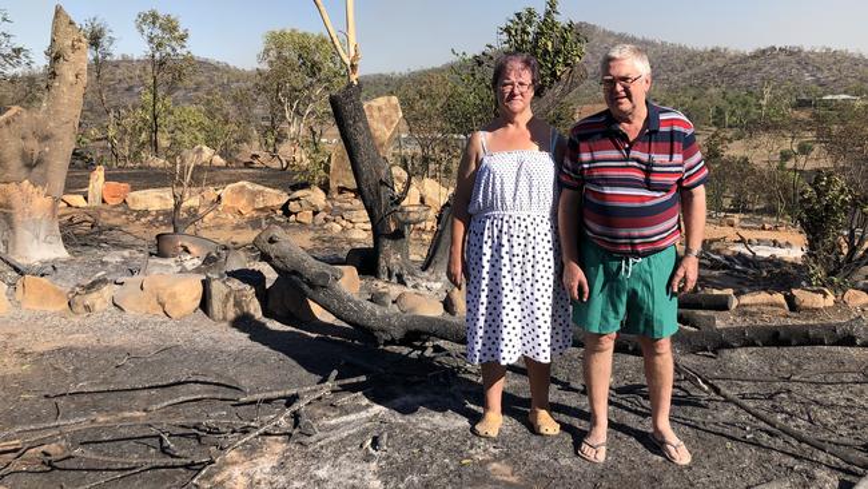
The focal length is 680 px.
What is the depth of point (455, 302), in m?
5.137
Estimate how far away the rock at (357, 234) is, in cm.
928.9
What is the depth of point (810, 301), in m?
5.445
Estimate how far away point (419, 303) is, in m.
5.160
